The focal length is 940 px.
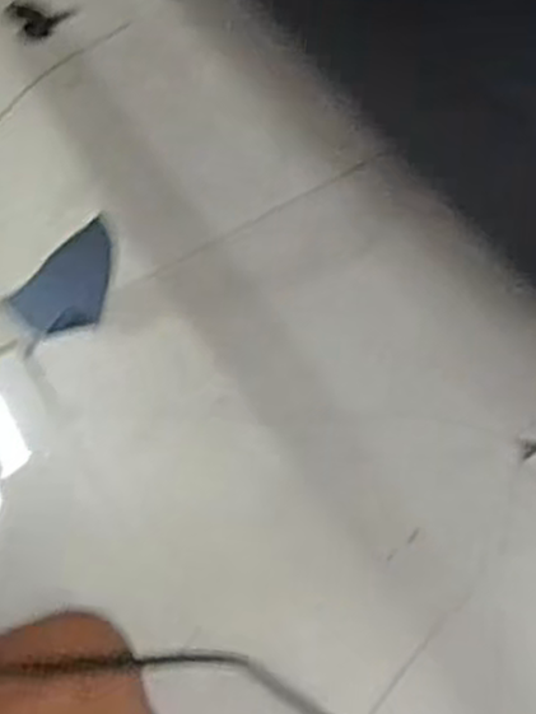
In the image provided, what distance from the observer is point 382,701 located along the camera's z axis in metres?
0.745

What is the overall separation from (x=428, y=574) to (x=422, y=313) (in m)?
0.221

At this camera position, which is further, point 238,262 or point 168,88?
point 168,88

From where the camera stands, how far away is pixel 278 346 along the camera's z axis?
2.758ft

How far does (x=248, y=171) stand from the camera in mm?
922

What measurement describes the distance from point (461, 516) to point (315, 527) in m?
0.118

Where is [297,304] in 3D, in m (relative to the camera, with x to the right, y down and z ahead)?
(0.025, -0.049, 0.857)

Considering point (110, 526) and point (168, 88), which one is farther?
point (168, 88)

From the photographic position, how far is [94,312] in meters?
0.872

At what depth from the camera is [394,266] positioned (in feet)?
2.858

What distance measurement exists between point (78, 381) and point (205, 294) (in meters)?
0.141

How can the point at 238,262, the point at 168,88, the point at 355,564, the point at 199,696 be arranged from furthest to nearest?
the point at 168,88 > the point at 238,262 > the point at 355,564 > the point at 199,696

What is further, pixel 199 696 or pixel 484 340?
pixel 484 340

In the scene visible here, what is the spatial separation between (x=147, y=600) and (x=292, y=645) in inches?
4.60

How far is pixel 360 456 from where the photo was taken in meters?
0.816

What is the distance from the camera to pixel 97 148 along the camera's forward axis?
95.3 cm

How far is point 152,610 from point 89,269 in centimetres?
32.4

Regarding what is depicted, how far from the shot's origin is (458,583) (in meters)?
0.781

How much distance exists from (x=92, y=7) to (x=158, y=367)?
0.497 metres

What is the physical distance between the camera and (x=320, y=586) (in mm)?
778

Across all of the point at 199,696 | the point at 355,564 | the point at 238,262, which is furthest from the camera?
the point at 238,262

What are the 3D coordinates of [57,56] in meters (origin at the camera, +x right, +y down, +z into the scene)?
(-0.237, -0.340, 1.022)

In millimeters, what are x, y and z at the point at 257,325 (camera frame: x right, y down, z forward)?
(-10, -30, 849)
